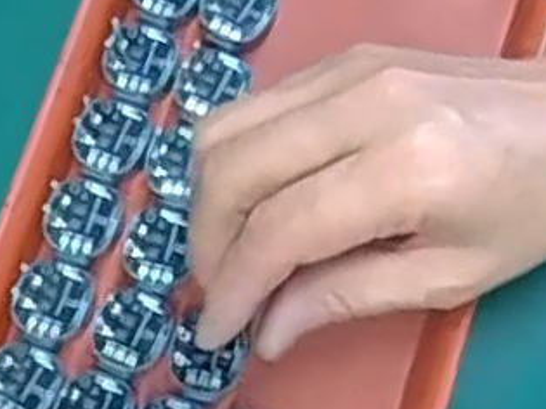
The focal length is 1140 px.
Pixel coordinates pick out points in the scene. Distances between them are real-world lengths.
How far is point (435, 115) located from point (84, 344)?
147mm

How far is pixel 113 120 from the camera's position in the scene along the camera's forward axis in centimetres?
39.2

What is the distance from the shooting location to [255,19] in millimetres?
400

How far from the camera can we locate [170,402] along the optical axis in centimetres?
37.1

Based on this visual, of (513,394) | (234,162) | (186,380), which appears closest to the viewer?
(234,162)

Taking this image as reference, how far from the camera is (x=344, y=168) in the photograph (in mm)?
298

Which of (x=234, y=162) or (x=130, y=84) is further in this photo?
(x=130, y=84)

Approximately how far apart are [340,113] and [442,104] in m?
0.03

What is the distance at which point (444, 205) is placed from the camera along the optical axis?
0.30m

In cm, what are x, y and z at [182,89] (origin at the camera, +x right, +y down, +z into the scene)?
(-3.1, -4.0, 39.5)

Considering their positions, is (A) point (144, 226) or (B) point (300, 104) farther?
(A) point (144, 226)

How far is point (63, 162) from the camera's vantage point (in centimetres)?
38.1

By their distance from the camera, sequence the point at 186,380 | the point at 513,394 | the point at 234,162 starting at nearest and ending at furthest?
1. the point at 234,162
2. the point at 186,380
3. the point at 513,394

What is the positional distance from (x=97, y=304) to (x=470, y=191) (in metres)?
0.14

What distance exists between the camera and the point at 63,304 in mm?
378

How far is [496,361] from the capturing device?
16.75 inches

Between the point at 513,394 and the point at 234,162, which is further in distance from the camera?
the point at 513,394

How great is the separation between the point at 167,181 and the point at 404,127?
115 millimetres

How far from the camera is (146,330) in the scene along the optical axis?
37.6 centimetres

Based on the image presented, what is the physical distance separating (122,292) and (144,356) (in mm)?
23

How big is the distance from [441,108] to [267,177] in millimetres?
51

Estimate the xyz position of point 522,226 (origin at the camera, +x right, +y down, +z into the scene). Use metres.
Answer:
(0.069, 0.006, 0.313)

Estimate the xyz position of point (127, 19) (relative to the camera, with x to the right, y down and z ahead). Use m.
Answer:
(-0.051, -0.065, 0.398)
